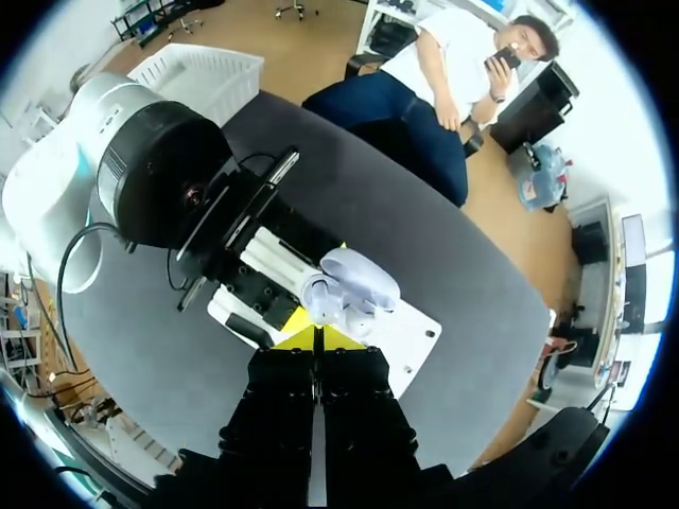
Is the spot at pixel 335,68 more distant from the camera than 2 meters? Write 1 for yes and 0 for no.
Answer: 0
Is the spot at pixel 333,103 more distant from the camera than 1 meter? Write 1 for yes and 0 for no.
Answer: 0
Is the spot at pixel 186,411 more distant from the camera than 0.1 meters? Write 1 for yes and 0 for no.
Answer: 1
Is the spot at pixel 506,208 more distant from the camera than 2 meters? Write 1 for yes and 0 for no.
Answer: 0
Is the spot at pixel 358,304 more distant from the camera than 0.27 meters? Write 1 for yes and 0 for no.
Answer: 0
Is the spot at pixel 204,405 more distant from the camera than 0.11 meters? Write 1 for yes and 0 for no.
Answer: 1
